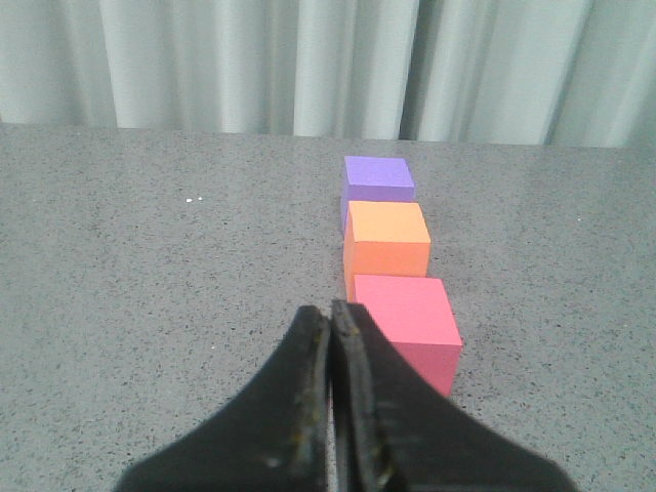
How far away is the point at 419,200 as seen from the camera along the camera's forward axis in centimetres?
55.5

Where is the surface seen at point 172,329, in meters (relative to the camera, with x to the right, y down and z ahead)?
(-0.114, 0.078, 0.368)

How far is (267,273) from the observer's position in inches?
16.93

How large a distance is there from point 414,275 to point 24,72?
1.795ft

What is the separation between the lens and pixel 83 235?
45.9cm

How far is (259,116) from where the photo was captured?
693 millimetres

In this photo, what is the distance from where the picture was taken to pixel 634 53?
66.3 cm

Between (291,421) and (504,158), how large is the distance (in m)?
0.65

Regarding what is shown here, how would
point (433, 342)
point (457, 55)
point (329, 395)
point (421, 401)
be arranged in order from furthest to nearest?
point (457, 55) → point (433, 342) → point (329, 395) → point (421, 401)

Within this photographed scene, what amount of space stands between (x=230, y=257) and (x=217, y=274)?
25mm

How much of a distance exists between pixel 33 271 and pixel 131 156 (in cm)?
21.9

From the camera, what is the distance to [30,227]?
0.46 m

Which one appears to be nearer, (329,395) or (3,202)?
(329,395)

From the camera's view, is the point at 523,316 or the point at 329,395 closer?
the point at 329,395

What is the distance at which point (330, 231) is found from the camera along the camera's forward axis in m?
0.49

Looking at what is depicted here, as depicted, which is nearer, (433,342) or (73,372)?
(433,342)

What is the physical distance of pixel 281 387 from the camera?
81mm

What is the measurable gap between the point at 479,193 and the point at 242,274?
297 mm

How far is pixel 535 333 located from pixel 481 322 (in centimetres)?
4.1

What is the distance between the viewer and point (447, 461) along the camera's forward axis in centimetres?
6.0

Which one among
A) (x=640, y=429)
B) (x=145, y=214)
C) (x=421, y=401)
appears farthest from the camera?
(x=145, y=214)

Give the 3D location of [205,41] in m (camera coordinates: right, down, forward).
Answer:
(-0.154, -0.227, 0.632)

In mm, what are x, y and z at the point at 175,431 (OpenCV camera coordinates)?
(-91, 123, 300)
